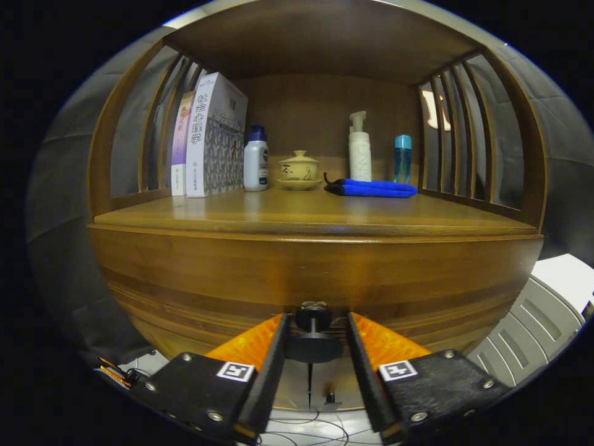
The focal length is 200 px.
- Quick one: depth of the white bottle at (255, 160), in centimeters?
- 32.3 cm.
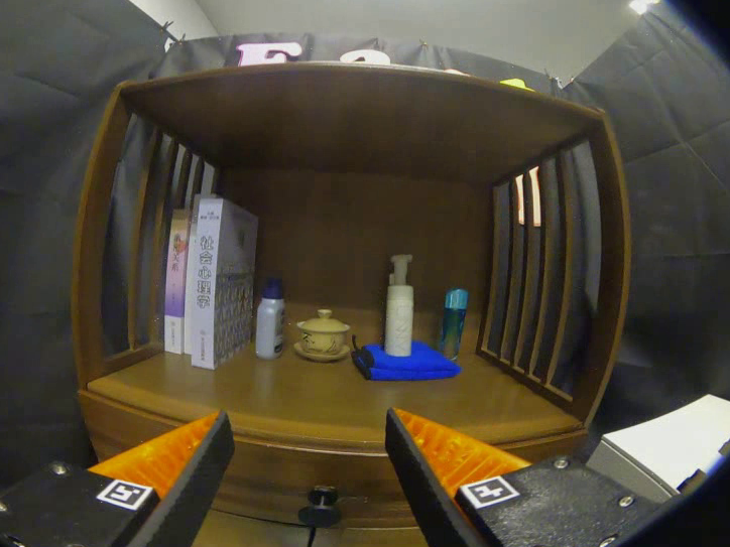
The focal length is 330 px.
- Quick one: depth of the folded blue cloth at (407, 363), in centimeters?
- 43.9 cm.
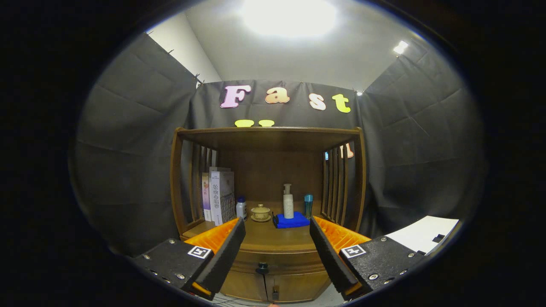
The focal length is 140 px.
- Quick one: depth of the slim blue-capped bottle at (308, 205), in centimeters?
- 54.9 cm.
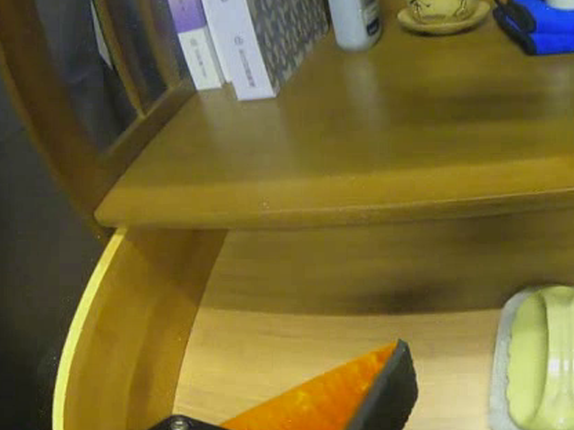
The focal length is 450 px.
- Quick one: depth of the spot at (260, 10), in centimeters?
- 30.6 cm.
